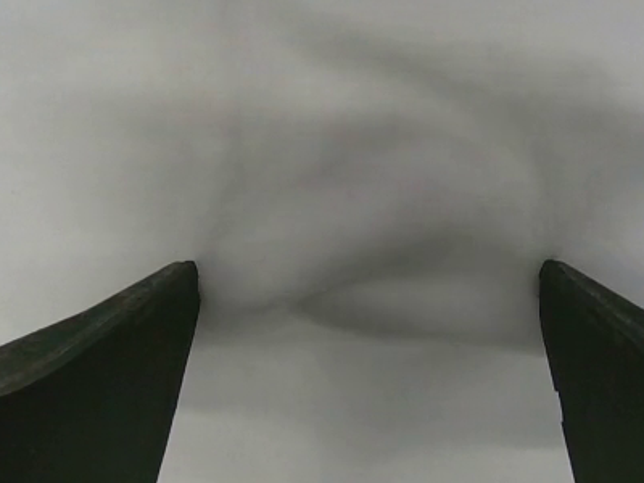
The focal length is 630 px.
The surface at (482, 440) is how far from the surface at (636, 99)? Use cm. 10.1 cm
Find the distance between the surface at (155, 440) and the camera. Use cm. 12.7 cm
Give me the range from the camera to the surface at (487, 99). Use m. 0.129 m
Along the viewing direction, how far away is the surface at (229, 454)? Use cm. 19.3 cm
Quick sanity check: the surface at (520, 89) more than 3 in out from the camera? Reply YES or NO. YES
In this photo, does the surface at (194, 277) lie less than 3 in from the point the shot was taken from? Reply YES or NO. NO
